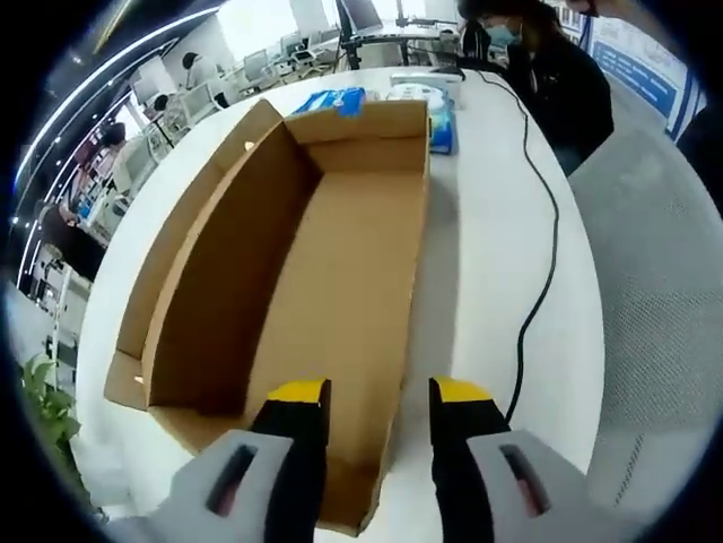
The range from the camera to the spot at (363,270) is 204 mm.
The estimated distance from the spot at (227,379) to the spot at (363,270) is 152 mm.
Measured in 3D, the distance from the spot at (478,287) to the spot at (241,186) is 217 mm.
